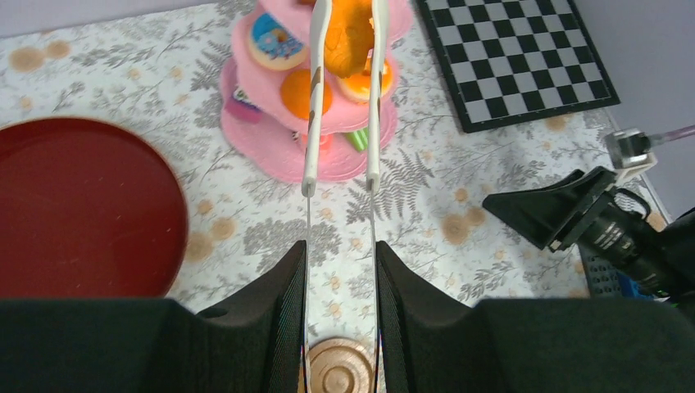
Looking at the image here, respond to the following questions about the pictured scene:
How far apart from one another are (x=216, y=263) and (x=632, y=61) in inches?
29.76

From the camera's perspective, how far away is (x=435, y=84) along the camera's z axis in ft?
1.920

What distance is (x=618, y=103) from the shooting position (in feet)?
2.049

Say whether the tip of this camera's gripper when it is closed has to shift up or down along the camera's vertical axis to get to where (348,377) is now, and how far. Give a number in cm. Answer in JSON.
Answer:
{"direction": "down", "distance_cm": 21.0}

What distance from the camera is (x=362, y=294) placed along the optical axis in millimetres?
483

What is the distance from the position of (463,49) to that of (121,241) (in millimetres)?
588

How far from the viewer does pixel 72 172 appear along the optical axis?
454mm

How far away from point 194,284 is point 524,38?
66.5 cm

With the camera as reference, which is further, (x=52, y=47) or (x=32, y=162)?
(x=52, y=47)

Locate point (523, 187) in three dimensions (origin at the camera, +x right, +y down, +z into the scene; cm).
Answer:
(28.1, -2.0, 56.6)

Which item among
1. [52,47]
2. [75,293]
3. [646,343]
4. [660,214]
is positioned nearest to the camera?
[646,343]

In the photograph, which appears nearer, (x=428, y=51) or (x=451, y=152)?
(x=451, y=152)

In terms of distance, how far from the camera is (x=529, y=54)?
0.610m

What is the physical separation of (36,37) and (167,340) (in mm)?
670

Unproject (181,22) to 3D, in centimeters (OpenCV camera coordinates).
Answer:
(-25.7, -27.3, 53.5)

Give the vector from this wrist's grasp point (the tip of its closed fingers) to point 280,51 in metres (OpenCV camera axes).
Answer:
(-0.075, -0.186, 0.247)

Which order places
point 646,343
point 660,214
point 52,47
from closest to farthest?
point 646,343
point 52,47
point 660,214

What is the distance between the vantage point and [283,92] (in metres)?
0.412

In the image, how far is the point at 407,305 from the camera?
0.079 meters

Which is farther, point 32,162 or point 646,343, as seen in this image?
point 32,162

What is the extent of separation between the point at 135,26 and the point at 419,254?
1.770ft

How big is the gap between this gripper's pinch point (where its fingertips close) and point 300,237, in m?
0.347

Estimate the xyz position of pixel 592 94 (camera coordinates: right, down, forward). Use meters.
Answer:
(0.428, -0.187, 0.615)

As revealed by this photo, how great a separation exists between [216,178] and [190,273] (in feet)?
0.430

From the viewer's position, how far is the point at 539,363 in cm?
3.1

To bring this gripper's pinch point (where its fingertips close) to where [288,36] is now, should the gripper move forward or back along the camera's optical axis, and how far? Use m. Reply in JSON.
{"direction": "forward", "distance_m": 0.248}

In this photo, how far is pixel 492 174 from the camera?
56.2 centimetres
